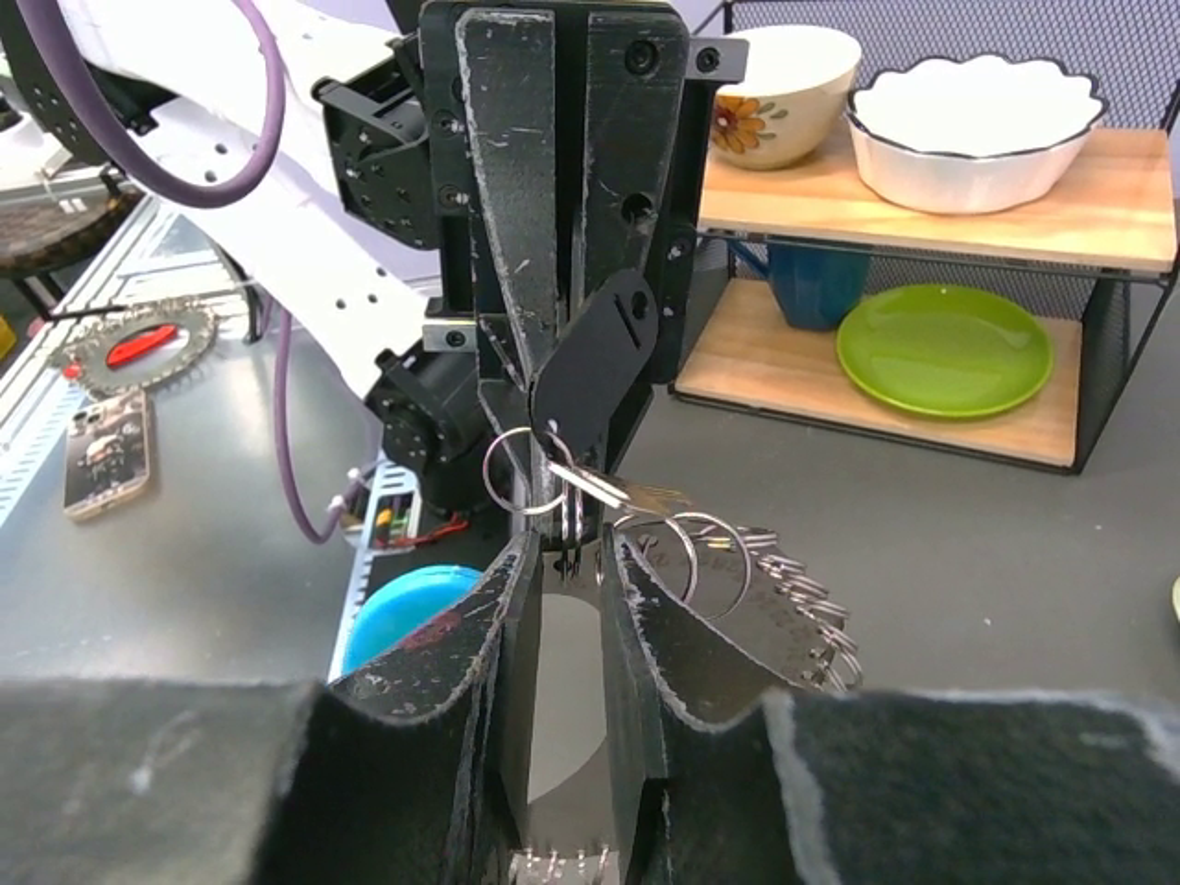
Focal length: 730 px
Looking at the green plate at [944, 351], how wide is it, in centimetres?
15.1cm
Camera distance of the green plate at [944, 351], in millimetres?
551mm
